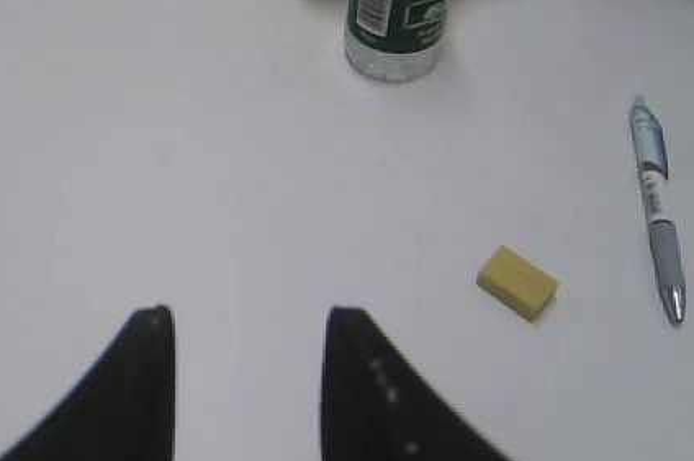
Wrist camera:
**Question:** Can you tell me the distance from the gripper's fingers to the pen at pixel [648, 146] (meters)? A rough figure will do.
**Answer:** 0.40

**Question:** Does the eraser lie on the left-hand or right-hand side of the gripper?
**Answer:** right

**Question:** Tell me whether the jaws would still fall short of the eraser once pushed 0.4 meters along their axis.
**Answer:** no

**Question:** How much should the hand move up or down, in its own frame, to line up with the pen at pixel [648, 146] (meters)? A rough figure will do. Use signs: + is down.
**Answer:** 0.08

